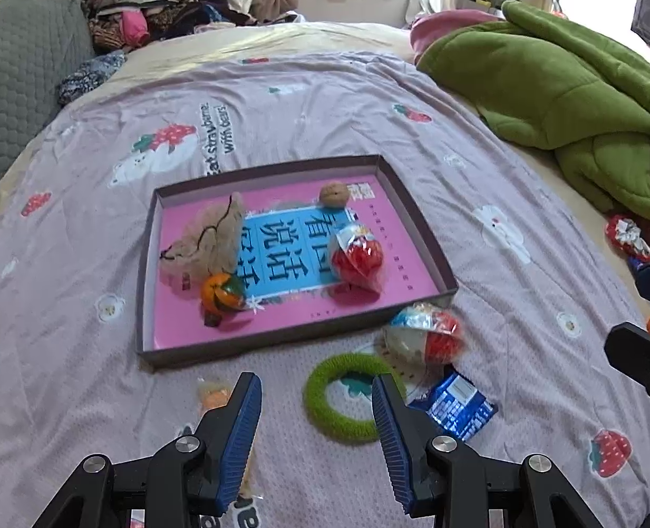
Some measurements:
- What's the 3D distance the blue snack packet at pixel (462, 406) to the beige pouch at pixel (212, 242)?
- 26.2 centimeters.
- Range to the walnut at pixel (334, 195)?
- 37.3 centimeters.
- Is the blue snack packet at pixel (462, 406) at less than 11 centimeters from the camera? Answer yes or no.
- No.
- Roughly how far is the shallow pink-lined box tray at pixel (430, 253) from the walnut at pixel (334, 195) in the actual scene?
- 12.8 centimeters.
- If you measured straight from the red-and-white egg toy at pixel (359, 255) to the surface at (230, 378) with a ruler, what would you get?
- 15.3 centimeters.
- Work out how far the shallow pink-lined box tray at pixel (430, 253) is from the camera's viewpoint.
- 33.4 centimeters.
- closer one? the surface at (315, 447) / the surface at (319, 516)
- The surface at (319, 516).
